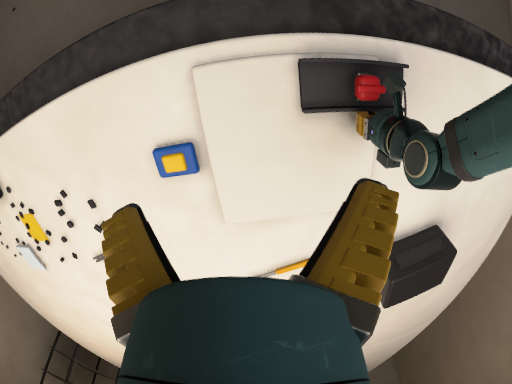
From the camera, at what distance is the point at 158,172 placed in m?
0.466

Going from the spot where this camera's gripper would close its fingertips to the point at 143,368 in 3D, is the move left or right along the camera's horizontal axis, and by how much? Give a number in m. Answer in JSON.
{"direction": "left", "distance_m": 0.016}

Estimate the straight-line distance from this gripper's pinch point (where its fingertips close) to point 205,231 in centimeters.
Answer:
47.0

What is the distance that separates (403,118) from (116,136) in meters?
0.542

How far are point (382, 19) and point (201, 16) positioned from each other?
374mm

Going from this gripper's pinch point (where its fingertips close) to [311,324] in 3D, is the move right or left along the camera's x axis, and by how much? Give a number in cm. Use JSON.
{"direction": "right", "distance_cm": 1.6}

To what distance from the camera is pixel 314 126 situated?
40.5 centimetres

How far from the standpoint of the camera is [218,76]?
0.351m

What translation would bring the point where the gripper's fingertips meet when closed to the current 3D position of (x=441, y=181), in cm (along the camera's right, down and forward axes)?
(21.4, -2.4, 7.2)

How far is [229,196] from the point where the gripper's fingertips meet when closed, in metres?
0.369

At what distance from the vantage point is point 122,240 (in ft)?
0.271

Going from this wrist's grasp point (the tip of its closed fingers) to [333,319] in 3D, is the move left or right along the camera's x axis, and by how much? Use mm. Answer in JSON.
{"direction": "right", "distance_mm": 22}

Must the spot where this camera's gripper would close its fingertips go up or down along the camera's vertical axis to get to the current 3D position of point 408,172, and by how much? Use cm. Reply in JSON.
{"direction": "up", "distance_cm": 3.5}

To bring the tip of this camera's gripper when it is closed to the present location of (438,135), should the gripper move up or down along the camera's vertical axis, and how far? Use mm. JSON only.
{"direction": "up", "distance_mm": 77}

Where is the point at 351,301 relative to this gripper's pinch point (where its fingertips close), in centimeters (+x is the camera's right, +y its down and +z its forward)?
(3.0, 1.7, -6.8)

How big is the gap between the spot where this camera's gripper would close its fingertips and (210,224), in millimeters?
450

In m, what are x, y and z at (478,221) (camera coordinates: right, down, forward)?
(0.944, 0.125, 0.603)

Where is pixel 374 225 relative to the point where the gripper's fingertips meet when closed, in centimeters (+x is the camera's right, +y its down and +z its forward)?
(5.1, 0.1, -4.1)

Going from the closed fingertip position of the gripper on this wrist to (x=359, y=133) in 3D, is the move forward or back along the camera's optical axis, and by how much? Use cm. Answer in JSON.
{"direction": "forward", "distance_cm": 23.2}

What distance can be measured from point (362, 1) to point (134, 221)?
531 mm
